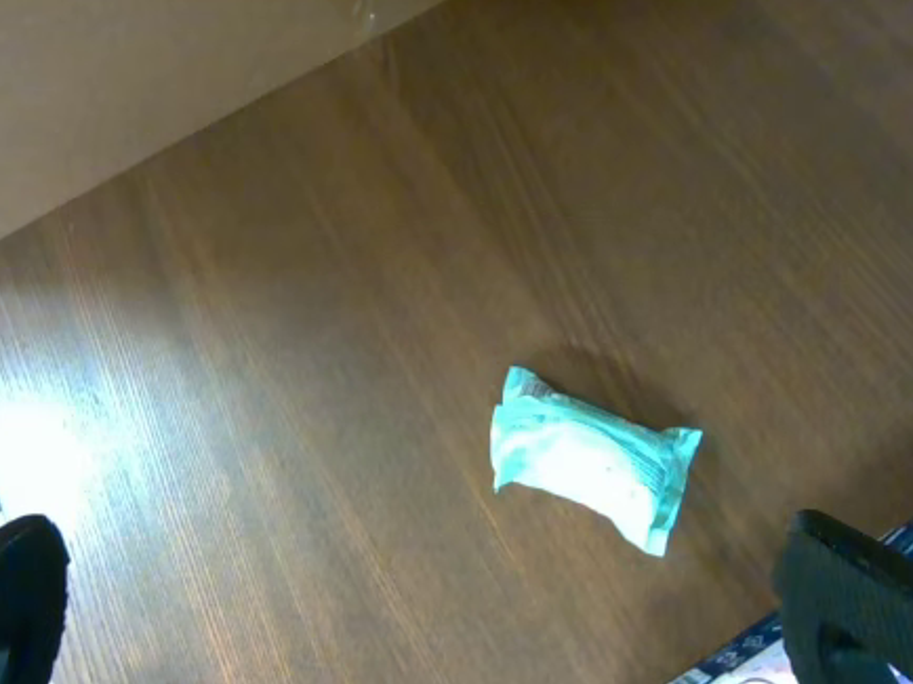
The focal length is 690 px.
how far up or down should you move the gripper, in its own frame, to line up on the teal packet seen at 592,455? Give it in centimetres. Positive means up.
-17.1

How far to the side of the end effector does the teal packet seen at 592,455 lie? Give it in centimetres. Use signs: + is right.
8.2

